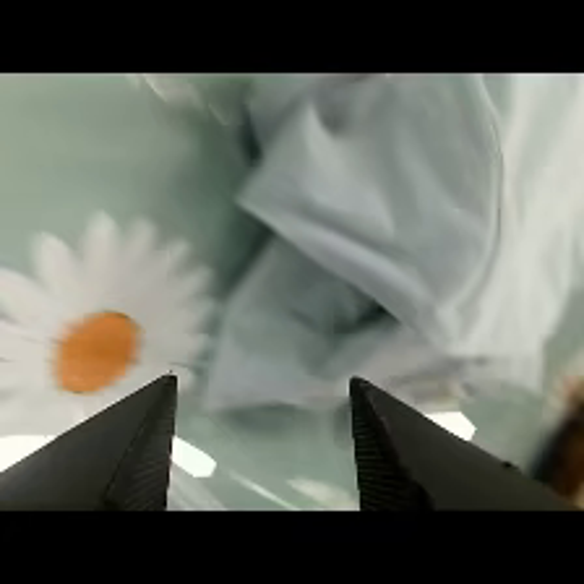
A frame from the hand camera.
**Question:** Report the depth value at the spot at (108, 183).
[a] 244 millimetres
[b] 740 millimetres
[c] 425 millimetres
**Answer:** [a]

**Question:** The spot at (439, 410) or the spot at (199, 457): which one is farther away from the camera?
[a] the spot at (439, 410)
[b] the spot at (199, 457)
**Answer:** [a]

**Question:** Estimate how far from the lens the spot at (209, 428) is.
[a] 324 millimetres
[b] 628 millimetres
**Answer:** [a]

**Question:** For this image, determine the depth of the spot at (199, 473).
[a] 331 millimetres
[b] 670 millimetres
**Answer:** [a]

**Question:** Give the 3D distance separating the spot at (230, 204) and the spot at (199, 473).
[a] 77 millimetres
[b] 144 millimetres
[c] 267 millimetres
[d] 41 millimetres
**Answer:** [b]

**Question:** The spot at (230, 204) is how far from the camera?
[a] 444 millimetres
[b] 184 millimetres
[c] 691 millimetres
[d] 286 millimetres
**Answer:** [d]

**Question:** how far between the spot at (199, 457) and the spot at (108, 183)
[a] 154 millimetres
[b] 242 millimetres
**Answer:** [a]

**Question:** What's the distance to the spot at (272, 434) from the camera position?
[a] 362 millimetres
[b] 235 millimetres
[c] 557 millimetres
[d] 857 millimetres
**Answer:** [a]

